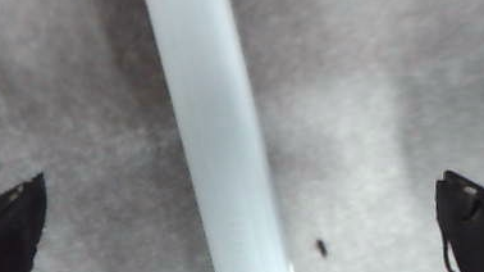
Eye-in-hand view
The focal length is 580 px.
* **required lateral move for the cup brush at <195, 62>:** left
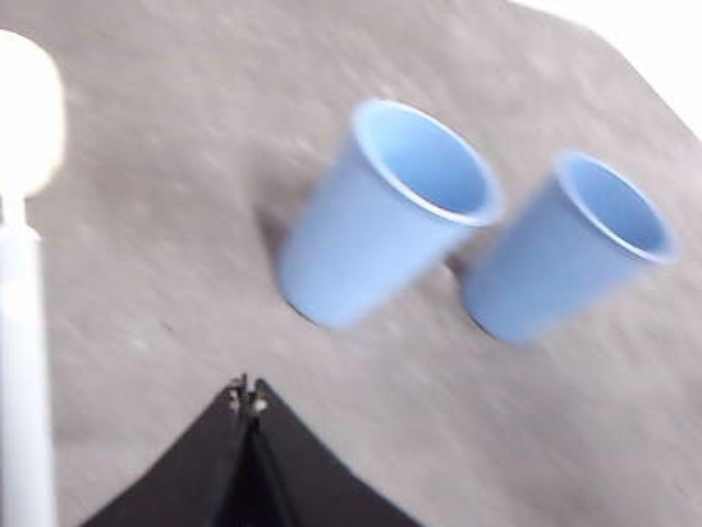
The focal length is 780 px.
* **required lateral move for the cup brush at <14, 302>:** left
